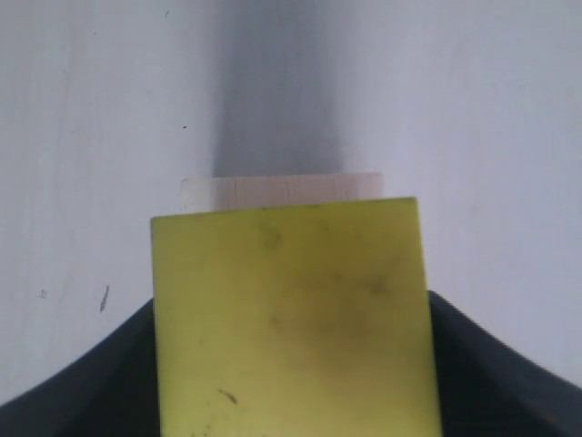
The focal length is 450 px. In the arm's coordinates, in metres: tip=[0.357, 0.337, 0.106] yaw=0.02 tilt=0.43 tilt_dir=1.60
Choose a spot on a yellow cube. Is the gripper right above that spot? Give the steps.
Yellow cube: pixel (291, 319)
Going straight down, the gripper lands at: (295, 326)
Gap right in the picture ≈ -0.002 m
Gap up in the picture ≈ 0.006 m
Picture right, in the arm's axes = (cos(yaw), sin(yaw)) = (cos(0.02), sin(0.02)) = (1.000, 0.020)
Picture up, in the arm's axes = (-sin(yaw), cos(yaw)) = (-0.020, 1.000)
Move = gap right · picture right + gap up · picture up = -0.002 · (1.000, 0.020) + 0.006 · (-0.020, 1.000) = (-0.002, 0.006) m
Goal = tip + move = (0.357, 0.337) + (-0.002, 0.006) = (0.355, 0.343) m
Length of the move = √((-0.002)² + 0.006²) = 0.006 m
Lined up (within 0.02 m)? 0.006 < 0.02, so yes
